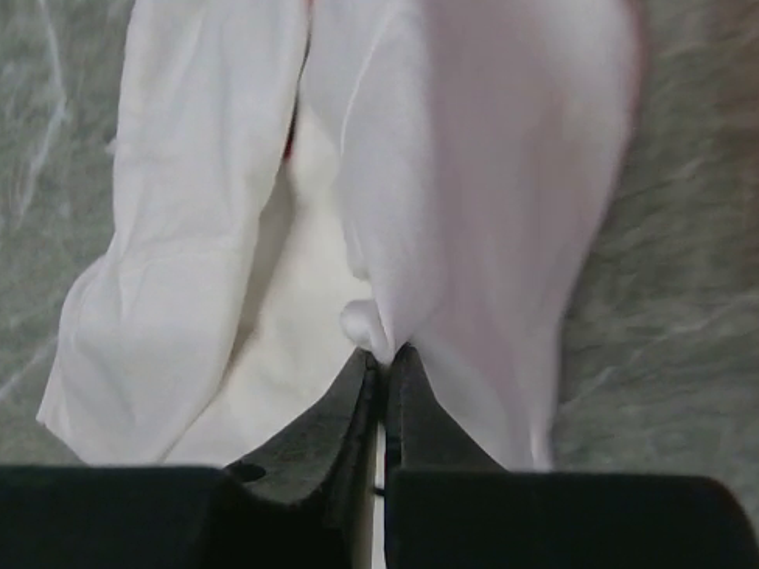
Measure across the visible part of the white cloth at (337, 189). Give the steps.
True size ≈ 25.9 cm
Edge pixels: (114, 186), (609, 193)
Apparent size = √((609 − 114)² + (193 − 186)²) = 495 px
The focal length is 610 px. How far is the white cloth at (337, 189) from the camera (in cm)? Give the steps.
Depth = focal length × true size ÷ apparent size = 610 × 25.9 ÷ 495 = 31.9 cm
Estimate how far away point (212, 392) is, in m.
0.308
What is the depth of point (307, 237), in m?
0.304
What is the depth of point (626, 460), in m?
0.293
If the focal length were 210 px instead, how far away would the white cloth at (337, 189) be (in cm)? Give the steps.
Depth = focal length × true size ÷ apparent size = 210 × 25.9 ÷ 495 = 11.0 cm
